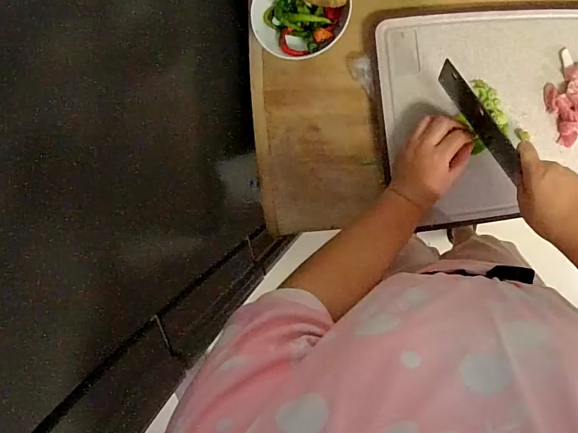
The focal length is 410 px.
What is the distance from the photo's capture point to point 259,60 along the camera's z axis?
59.3 centimetres

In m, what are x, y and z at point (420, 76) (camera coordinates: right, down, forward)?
(0.169, -0.187, 0.504)

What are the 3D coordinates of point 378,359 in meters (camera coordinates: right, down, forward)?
(0.054, 0.096, 0.262)

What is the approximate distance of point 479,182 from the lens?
0.503 m

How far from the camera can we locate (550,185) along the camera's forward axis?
1.128 feet

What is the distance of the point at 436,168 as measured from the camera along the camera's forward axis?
467mm

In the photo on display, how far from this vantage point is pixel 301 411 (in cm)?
23.7

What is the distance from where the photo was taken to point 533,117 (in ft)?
1.542

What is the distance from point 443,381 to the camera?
9.38 inches

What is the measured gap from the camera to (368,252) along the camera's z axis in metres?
0.442

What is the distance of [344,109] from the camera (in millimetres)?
559

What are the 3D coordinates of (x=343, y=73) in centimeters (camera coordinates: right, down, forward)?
(7.0, -19.8, 55.0)
